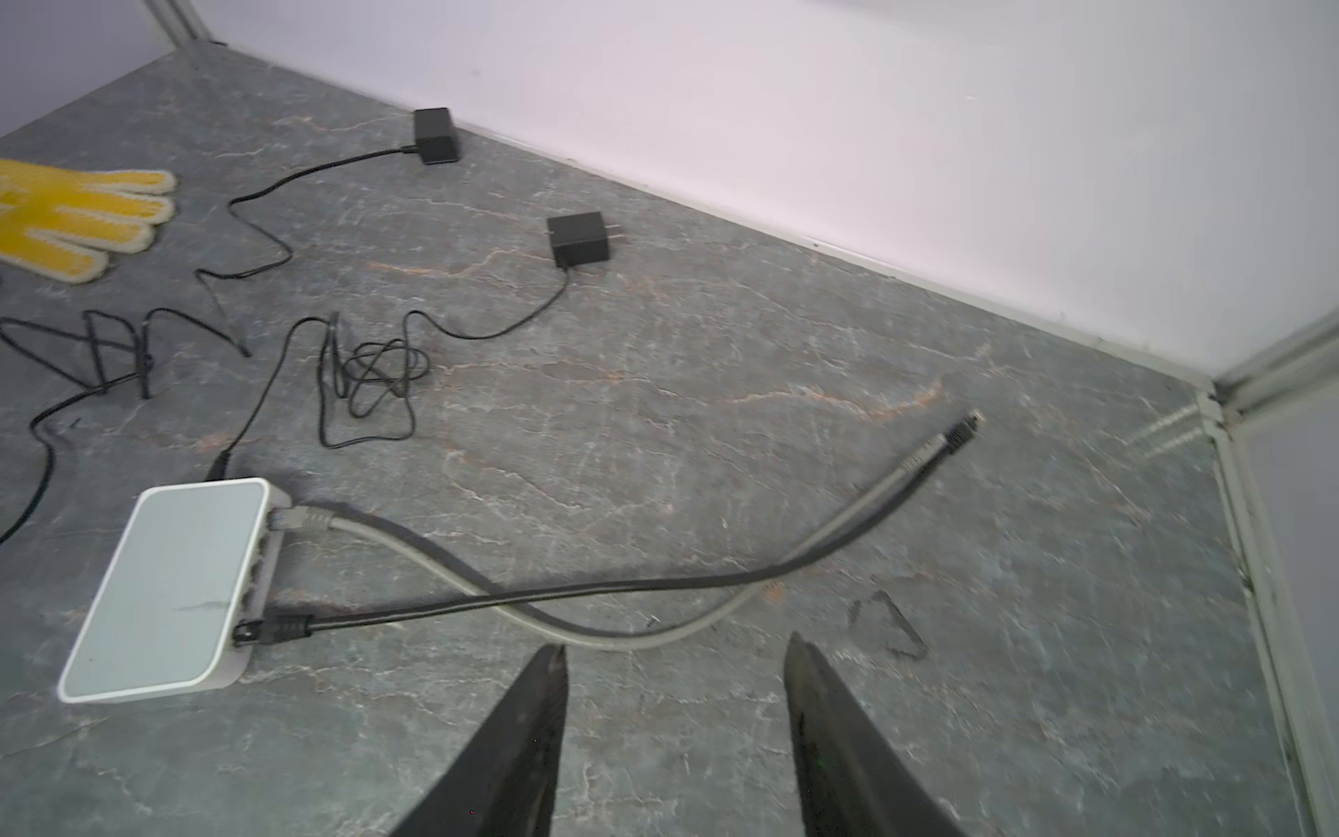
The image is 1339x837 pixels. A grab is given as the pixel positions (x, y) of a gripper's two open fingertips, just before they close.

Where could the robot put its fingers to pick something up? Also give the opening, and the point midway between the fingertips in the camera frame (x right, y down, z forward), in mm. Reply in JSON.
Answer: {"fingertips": [[539, 256], [619, 250]], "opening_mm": 69, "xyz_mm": [-86, -124, 419]}

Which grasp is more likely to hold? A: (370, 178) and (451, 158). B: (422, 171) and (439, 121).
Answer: B

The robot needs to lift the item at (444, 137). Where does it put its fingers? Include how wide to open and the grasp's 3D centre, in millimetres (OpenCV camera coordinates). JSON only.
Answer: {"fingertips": [[391, 153], [469, 137]], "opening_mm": 76, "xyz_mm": [-250, -244, 477]}

